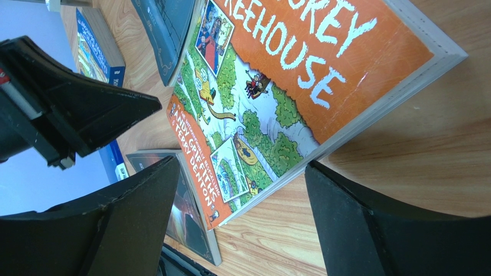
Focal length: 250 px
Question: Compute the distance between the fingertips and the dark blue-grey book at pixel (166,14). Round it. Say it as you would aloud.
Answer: Sixteen centimetres

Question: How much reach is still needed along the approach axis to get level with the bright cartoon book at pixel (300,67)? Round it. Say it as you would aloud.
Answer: Two centimetres

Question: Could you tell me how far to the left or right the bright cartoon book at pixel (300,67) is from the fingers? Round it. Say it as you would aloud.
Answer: Three centimetres to the right

